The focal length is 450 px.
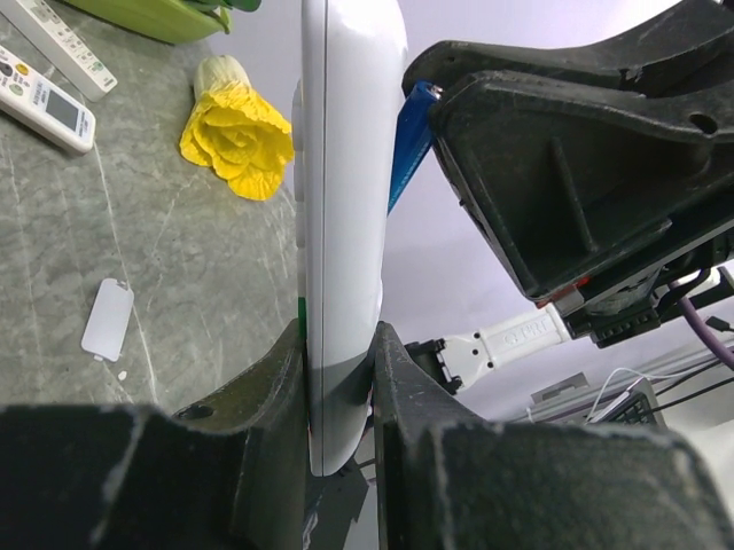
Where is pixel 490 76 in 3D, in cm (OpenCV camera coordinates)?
(2.6, -4.2, 9.2)

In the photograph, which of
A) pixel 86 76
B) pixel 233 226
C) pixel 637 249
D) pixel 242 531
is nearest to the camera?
pixel 242 531

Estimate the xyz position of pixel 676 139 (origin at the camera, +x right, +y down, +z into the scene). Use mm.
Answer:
(80, -36, 115)

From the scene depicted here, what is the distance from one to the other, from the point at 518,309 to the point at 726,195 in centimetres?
68.5

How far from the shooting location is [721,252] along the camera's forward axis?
20.8 centimetres

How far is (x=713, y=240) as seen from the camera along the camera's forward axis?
0.20m

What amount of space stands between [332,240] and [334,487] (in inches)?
17.34

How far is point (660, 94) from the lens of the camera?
13.9cm

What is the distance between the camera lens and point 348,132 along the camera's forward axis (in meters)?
0.08

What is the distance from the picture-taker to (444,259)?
0.81 m

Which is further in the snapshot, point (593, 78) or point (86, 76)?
point (86, 76)

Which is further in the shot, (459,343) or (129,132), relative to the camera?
(459,343)

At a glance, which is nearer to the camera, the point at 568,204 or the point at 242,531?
the point at 242,531

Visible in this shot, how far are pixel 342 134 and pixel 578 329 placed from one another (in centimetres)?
25.0

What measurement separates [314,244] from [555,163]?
69 millimetres

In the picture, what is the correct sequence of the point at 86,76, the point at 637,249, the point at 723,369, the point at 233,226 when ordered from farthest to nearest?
1. the point at 723,369
2. the point at 233,226
3. the point at 86,76
4. the point at 637,249

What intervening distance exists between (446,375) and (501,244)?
395 mm

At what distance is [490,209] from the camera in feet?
0.39

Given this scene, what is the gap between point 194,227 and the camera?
0.47 metres

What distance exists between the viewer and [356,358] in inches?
4.45

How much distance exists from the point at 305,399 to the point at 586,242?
9.6 centimetres

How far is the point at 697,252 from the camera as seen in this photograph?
218 mm

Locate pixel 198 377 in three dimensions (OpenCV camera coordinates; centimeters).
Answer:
(-13.9, 8.3, 37.4)
